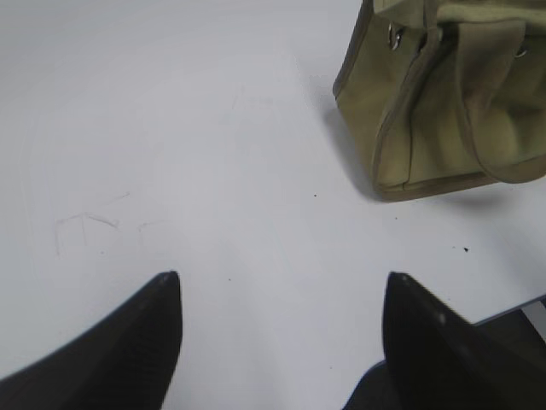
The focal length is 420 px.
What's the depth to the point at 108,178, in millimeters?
322

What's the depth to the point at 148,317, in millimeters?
94

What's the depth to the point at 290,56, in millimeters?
415

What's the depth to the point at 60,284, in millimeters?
271

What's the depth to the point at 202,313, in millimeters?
262

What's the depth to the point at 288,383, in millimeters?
242

